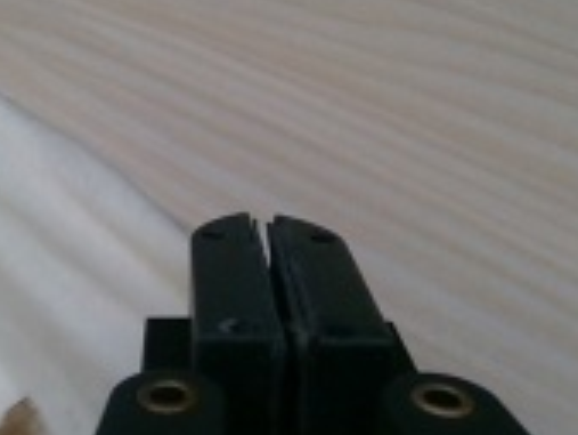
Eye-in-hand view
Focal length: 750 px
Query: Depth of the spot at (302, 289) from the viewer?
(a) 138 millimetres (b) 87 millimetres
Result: b
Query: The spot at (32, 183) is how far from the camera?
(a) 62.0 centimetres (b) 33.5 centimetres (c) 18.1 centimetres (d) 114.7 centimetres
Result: c
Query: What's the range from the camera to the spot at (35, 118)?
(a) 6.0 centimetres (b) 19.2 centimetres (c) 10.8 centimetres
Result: b
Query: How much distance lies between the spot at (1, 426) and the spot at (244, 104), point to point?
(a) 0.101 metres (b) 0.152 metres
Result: a
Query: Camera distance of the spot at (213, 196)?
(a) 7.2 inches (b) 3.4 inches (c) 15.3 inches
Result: a
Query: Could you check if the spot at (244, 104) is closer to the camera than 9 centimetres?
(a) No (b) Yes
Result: a
